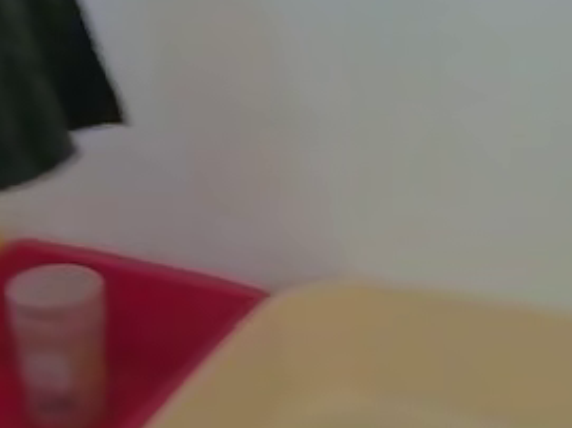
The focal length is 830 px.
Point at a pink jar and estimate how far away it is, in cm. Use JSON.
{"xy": [55, 302], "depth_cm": 42.0}
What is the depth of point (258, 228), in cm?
47.9
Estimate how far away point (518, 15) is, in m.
0.37
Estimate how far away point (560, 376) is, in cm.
43.0
